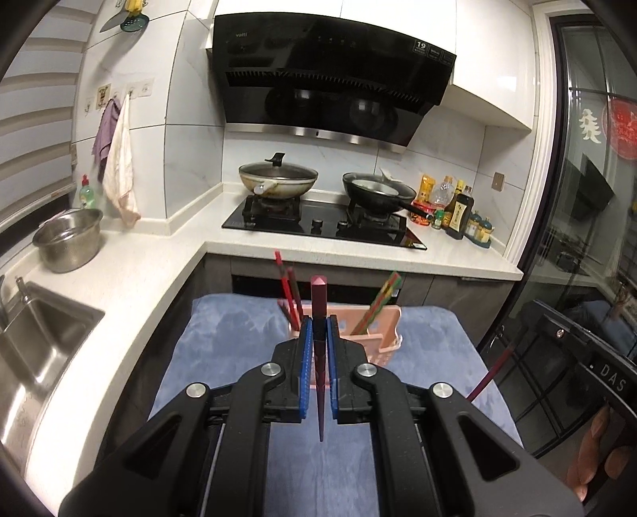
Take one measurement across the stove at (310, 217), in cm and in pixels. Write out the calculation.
True span ≈ 71.7 cm
Edges: (235, 209), (407, 228)
Span in pixels = √((407 - 235)² + (228 - 209)²) = 173 px
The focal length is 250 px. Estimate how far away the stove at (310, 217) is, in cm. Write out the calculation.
Depth = focal length × true span / span in pixels = 250 × 71.7 / 173 = 103.6 cm
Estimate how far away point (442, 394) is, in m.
0.062
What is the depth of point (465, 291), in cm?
88.1
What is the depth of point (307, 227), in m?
0.892
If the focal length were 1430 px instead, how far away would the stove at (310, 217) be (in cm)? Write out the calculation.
Depth = focal length × true span / span in pixels = 1430 × 71.7 / 173 = 592.7 cm
